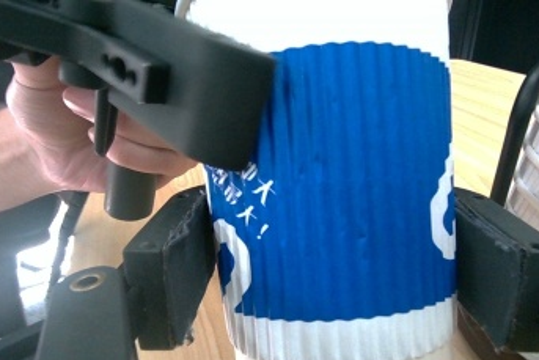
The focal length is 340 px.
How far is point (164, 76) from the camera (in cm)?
5.9
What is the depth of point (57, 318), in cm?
5.5
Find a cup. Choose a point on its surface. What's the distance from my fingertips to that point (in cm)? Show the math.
Where the fingertips would meet: pixel (323, 208), depth ≈ 11.2 cm
Cup: pixel (332, 216), depth ≈ 6.4 cm
Forward = object depth − fingertip depth = 6.4 − 11.2 = -4.8 cm
Right of the fingertips ≈ -0.2 cm
Down from the fingertips ≈ -0.1 cm
Straight-line distance = √(forward² + right² + down²) = √((-4.8)² + (-0.2)² + (-0.1)²) = 4.8 cm
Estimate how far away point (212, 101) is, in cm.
5.6
